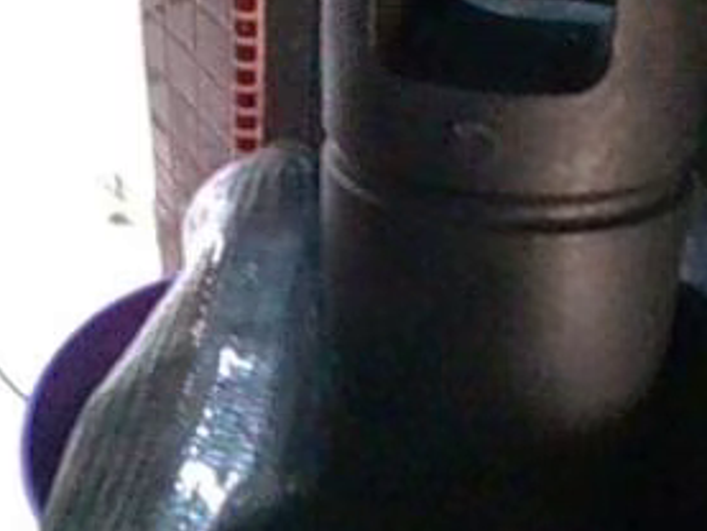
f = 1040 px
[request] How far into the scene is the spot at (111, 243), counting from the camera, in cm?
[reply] 114.8 cm
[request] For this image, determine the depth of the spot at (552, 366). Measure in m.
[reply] 0.062 m
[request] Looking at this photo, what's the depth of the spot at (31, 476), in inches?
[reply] 24.8 in
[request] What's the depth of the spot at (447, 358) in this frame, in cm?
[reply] 6.2 cm
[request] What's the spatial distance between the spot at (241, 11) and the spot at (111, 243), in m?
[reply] 0.545 m
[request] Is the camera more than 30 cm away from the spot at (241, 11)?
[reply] Yes
